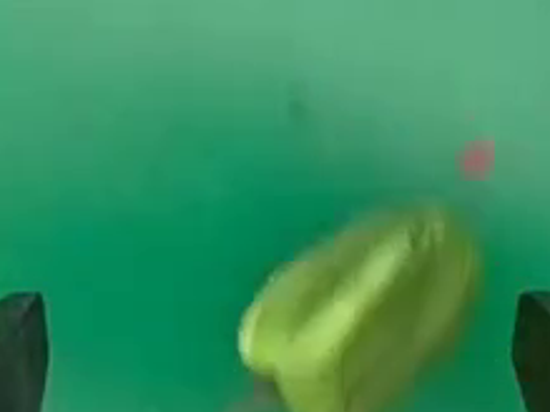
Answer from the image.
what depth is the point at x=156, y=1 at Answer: 14.5 centimeters.
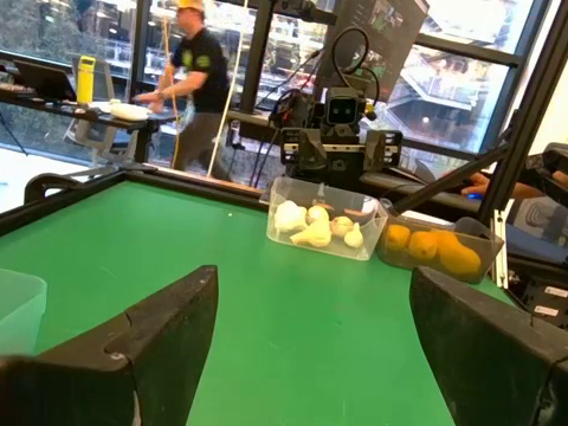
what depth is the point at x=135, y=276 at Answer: 43.9 centimeters.
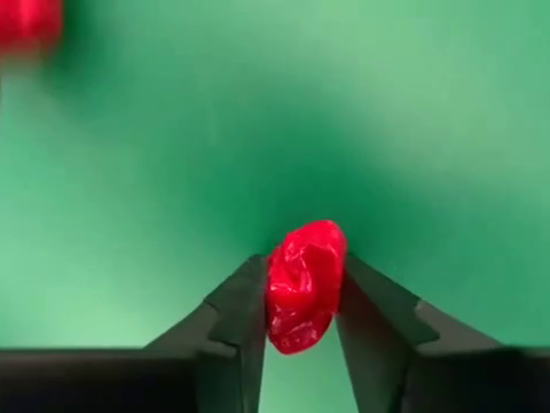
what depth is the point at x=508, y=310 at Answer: 11.8 centimeters.
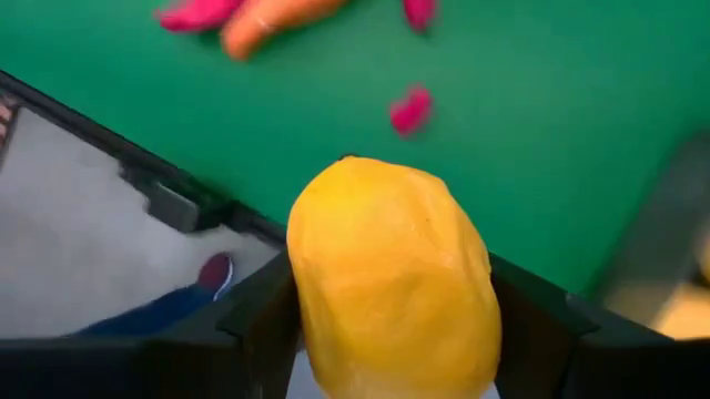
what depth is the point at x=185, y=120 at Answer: 31.1 centimeters.
